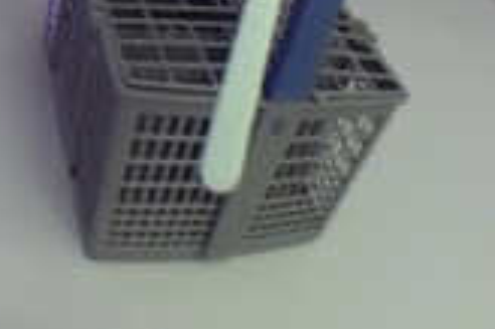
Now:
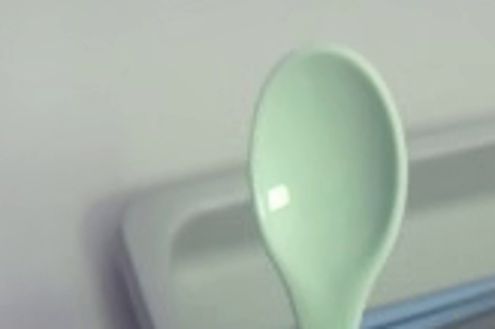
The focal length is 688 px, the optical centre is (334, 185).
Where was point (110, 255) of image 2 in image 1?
out of view
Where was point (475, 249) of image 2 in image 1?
out of view
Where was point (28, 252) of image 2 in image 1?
out of view
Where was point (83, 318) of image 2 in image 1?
out of view
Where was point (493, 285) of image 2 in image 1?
out of view
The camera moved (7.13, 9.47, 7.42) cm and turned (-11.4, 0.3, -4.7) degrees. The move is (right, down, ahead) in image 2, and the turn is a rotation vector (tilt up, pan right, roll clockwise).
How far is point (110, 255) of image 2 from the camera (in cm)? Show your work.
In image 1: out of view, so can't triangulate
Depth by eye ~ 22.8 cm
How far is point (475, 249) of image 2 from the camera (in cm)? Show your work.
In image 1: out of view, so can't triangulate
Depth by eye ~ 29.9 cm
